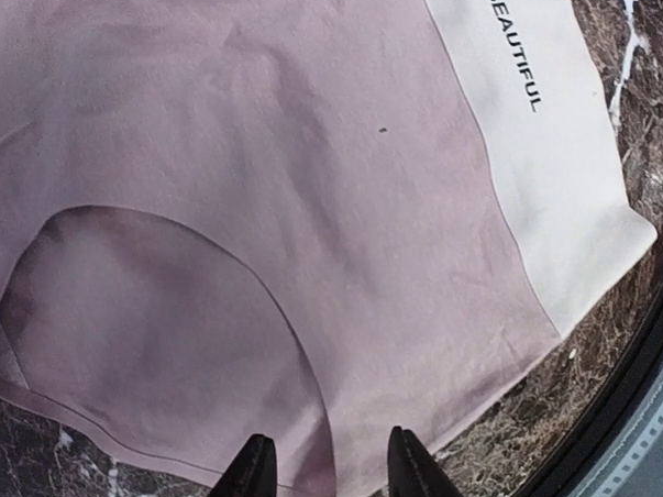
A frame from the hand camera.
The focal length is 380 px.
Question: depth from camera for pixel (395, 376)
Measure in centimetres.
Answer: 13.3 centimetres or so.

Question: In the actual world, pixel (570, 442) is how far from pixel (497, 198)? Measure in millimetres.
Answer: Approximately 153 millimetres.

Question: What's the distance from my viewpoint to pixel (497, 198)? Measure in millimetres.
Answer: I'd say 126 millimetres.

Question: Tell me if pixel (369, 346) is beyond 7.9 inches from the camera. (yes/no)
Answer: no

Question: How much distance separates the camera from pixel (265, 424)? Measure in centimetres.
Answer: The camera is 12.9 centimetres from pixel (265, 424).

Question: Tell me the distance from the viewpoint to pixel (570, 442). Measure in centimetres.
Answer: Depth: 16.5 centimetres.

